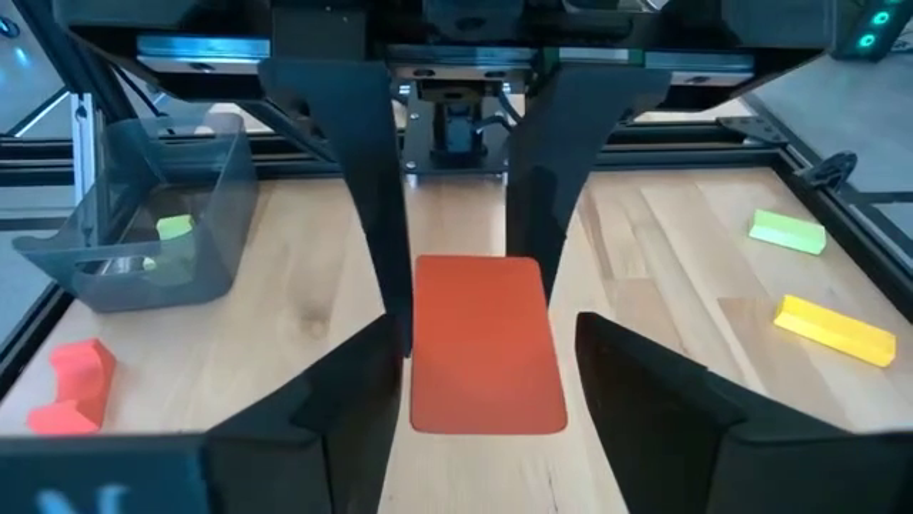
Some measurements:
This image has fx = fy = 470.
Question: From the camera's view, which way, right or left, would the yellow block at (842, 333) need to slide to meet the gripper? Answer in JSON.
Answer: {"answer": "left"}

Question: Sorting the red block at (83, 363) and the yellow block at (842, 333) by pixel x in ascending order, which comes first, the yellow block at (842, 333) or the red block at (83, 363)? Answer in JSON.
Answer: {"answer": "the red block"}

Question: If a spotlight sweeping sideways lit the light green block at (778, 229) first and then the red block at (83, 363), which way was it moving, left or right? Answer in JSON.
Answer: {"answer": "left"}

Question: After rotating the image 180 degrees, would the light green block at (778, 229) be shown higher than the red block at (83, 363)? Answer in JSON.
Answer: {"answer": "no"}

